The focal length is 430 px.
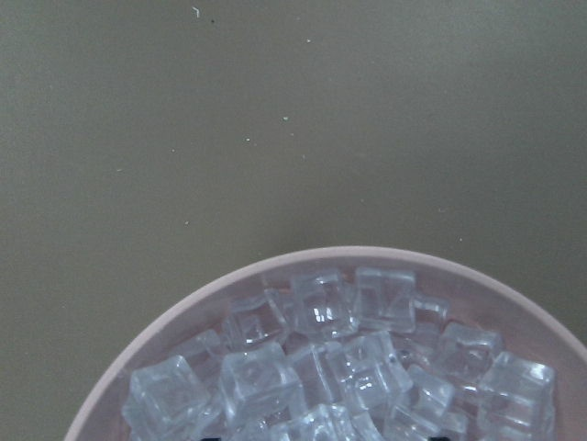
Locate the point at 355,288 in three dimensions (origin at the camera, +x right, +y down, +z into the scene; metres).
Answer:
(0.024, 0.025, 0.167)

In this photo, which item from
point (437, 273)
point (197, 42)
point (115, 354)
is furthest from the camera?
point (197, 42)

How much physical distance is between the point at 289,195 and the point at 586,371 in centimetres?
15.7

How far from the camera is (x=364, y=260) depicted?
156mm

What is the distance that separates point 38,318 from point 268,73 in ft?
0.618

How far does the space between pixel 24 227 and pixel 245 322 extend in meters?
0.154

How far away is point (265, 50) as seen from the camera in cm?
25.4

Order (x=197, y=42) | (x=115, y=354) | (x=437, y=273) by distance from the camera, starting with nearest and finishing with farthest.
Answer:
(x=437, y=273), (x=115, y=354), (x=197, y=42)

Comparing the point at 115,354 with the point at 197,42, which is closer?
the point at 115,354

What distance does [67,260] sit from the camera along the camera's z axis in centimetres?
23.7

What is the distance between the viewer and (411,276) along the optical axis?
0.162 meters

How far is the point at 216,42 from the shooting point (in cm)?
25.4

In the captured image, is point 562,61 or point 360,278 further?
point 562,61

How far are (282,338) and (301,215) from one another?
3.47 inches

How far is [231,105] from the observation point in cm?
24.9

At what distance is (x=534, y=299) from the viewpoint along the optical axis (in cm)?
23.6

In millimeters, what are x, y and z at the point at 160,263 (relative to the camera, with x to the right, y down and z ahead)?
(-74, 22, 237)

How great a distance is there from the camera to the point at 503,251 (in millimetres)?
240

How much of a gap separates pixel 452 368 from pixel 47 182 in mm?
232

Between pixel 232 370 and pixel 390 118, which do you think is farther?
pixel 390 118

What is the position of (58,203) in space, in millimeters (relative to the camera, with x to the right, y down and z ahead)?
(-133, -11, 241)

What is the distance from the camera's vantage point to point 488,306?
0.165 metres

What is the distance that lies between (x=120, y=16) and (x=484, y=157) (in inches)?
9.11
